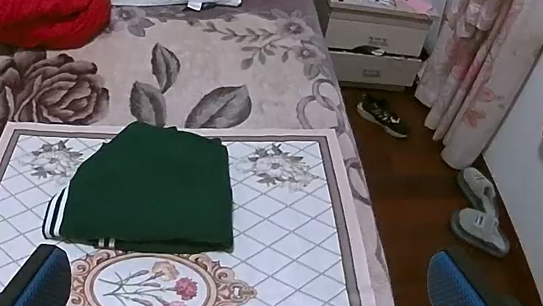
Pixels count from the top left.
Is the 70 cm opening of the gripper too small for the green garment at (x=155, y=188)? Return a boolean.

false

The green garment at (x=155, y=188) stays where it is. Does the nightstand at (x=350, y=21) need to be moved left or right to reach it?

left

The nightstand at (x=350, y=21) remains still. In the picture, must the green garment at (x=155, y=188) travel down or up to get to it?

up

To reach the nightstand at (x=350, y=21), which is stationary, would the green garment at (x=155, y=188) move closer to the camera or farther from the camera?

farther

